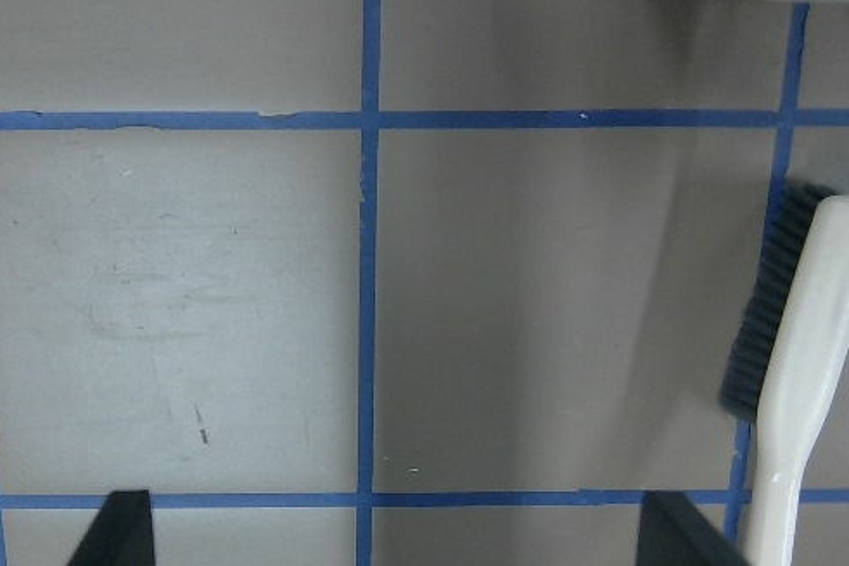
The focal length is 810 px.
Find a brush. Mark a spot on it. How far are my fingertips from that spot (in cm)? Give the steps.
Where the fingertips would meet: pixel (395, 510), depth ≈ 15.9 cm
Brush: pixel (794, 338), depth ≈ 43.6 cm
Forward = object depth − fingertip depth = 43.6 − 15.9 = 27.7 cm
Right of the fingertips ≈ 23.5 cm
Down from the fingertips ≈ -2.5 cm
Distance = √(forward² + right² + down²) = √(27.7² + 23.5² + (-2.5)²) = 36.4 cm
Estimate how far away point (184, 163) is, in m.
0.465
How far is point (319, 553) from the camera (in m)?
0.525
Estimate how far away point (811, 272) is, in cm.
42.8
